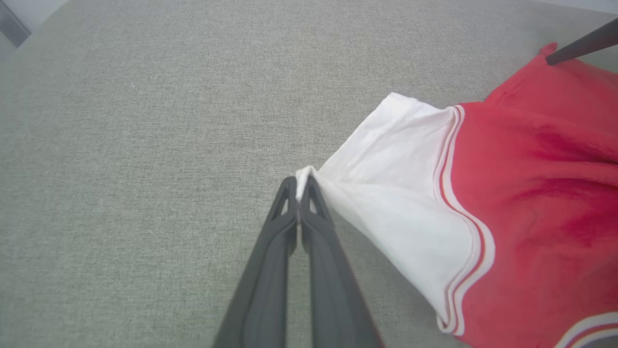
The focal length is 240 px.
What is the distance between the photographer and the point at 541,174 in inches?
6.76

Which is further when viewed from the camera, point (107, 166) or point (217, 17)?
point (217, 17)

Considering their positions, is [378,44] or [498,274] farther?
[378,44]

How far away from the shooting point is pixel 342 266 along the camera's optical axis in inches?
2.47

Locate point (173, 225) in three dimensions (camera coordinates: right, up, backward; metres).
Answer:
(-0.091, -0.039, -0.158)

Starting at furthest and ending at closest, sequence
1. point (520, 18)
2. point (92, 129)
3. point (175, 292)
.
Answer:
point (520, 18)
point (92, 129)
point (175, 292)

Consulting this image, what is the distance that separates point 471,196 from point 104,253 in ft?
0.836

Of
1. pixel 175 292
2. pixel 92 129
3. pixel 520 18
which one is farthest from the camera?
pixel 520 18

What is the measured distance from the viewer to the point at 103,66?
8.68 inches

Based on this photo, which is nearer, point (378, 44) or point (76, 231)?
point (76, 231)

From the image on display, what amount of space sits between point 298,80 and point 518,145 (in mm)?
192

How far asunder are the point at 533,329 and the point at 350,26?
12.01 inches

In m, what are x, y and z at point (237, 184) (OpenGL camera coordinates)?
(-0.050, -0.013, -0.170)

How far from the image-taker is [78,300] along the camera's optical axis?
0.452 feet

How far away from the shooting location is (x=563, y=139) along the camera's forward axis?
0.593 ft

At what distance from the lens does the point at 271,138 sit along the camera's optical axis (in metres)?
0.187

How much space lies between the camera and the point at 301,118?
0.196 meters

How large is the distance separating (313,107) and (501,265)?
17.7cm

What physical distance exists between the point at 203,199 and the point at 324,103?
0.125m

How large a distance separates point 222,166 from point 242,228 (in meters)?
0.049

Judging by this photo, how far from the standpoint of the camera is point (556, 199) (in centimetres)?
16.9

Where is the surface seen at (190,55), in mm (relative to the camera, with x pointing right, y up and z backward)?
(-115, 110, -228)

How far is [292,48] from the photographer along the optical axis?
23.7cm
